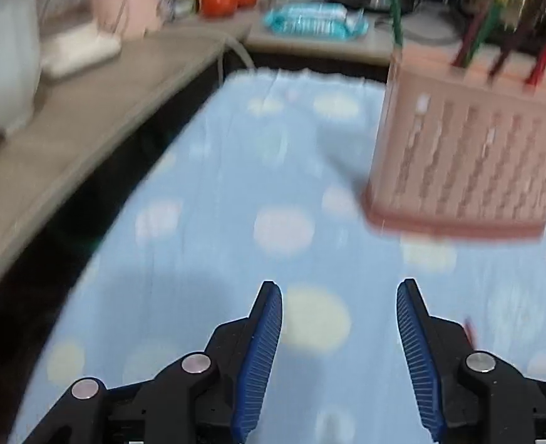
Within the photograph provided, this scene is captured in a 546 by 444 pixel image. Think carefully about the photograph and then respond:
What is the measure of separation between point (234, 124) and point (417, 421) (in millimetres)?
364

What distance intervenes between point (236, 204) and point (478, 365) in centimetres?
28.9

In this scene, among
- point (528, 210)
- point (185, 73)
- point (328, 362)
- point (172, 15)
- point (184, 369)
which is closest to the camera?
point (184, 369)

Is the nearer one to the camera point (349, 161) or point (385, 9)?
point (349, 161)

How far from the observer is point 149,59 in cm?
52.1

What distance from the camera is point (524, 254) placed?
0.295 m

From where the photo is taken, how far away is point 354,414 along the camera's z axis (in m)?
0.211

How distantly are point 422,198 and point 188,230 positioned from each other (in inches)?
7.71

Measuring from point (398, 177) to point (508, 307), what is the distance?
13.9cm

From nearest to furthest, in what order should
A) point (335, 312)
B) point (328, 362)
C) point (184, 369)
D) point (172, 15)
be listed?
point (184, 369), point (328, 362), point (335, 312), point (172, 15)

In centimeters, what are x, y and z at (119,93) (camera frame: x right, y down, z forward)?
(-19.8, -15.4, 43.7)

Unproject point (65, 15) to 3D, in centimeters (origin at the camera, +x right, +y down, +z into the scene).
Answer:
(-39.4, -35.2, 55.1)

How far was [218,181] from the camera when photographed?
36.7 centimetres

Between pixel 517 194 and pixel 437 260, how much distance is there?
0.300ft

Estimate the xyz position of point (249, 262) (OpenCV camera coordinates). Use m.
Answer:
(-0.019, 0.031, 0.299)

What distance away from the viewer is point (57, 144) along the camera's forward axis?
0.351m

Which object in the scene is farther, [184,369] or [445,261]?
[445,261]

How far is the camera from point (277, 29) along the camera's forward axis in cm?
68.7

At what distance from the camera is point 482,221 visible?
30.0 cm

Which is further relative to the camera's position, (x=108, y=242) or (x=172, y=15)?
(x=172, y=15)

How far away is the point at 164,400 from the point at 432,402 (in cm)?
5.5

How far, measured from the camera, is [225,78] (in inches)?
24.53

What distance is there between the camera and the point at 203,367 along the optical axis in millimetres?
80
